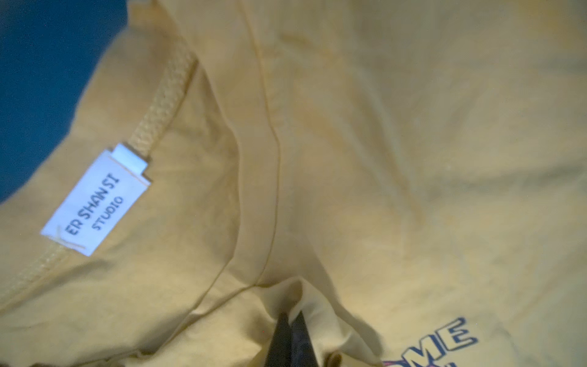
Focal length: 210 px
How long is the white label at pixel [111, 186], measured along its longest visible side? Report lengths in mm.
=> It comes to about 45 millimeters.
